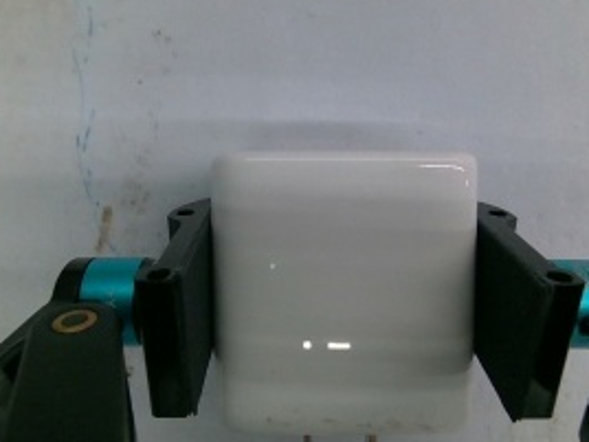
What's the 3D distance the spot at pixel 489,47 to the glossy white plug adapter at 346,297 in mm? 72 millimeters.
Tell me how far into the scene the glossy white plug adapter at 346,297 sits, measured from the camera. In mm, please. 72 millimeters.
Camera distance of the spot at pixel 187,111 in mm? 107 millimeters.
